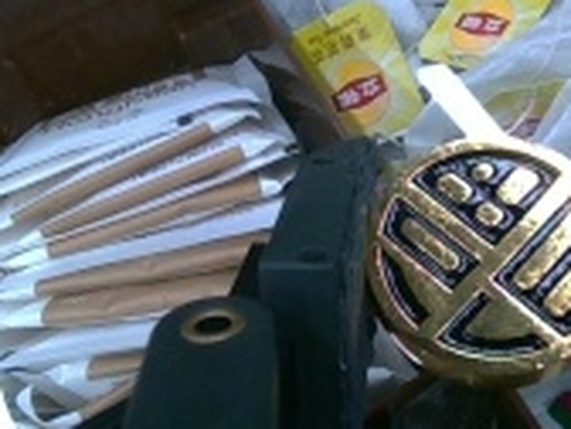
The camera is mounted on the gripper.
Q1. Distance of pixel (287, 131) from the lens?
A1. 16.5 cm

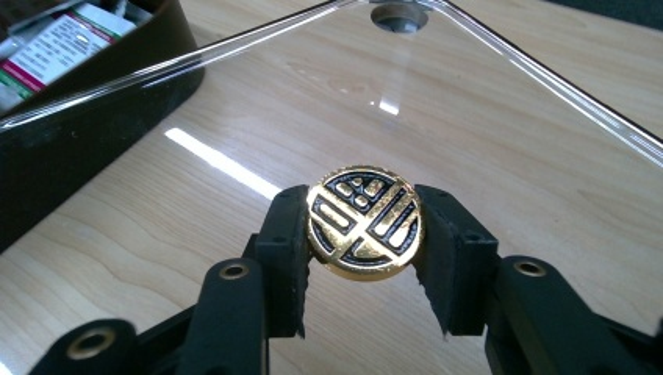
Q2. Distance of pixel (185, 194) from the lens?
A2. 21.0 cm

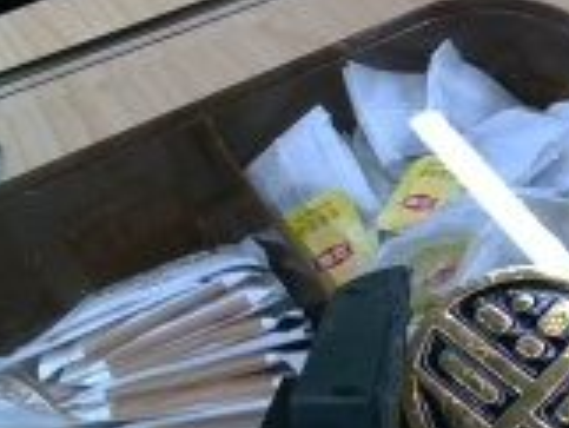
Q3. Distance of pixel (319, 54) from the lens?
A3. 27.1 cm

